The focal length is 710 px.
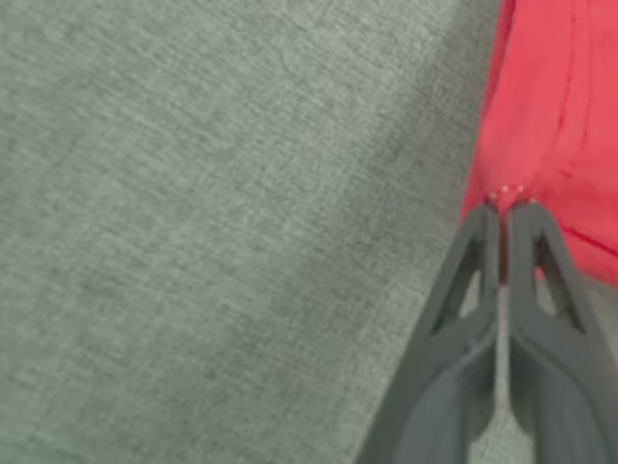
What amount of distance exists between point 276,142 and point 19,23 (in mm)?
46

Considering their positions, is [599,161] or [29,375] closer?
[29,375]

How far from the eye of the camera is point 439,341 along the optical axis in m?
0.081

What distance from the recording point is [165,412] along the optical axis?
0.126m

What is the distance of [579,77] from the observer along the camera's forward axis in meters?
0.161

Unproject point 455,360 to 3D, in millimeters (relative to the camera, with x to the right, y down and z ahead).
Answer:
(16, 15, 78)

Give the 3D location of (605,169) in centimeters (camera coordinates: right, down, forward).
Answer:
(7.1, -1.5, 16.0)

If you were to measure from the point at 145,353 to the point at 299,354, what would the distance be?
1.01 inches

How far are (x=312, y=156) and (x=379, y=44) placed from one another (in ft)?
0.101

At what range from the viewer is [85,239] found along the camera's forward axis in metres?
0.126

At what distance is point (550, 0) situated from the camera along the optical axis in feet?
0.518

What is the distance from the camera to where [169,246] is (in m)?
0.130

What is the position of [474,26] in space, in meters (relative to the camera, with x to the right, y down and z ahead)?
(0.038, -0.048, 0.160)

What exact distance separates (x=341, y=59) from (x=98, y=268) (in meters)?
0.061

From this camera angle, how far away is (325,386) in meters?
0.133

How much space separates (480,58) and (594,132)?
0.034m

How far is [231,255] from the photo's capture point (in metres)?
0.133

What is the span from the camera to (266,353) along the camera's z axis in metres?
0.131

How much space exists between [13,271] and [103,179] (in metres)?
0.019

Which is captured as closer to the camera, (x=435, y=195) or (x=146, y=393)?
(x=146, y=393)
